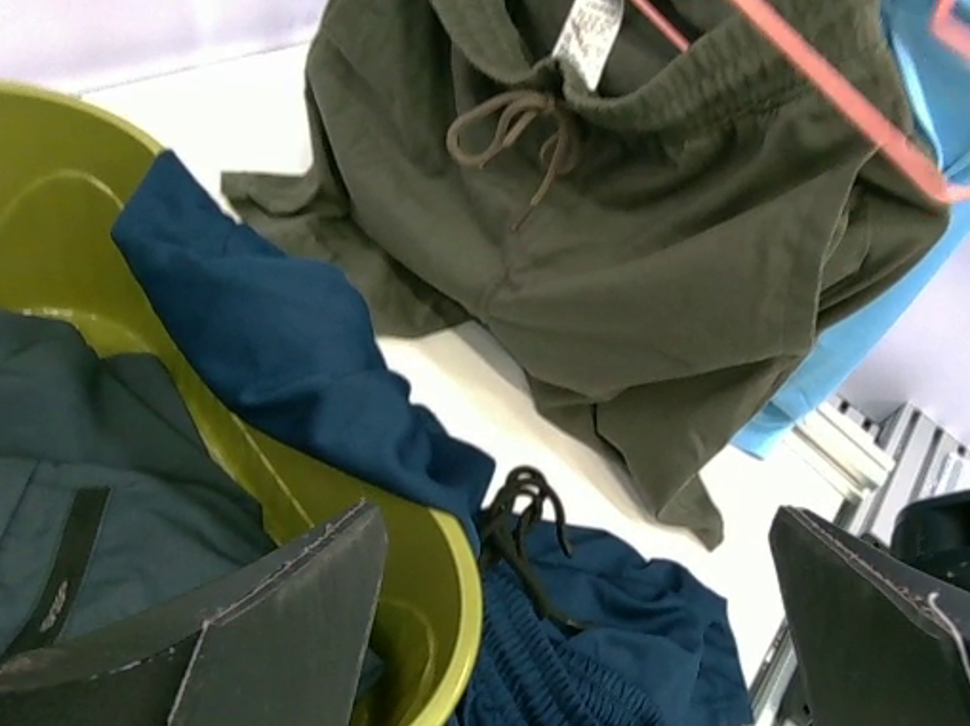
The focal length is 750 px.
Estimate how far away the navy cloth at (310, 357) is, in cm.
34.4
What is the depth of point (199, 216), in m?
0.35
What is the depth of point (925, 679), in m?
0.09
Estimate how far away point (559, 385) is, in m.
0.54
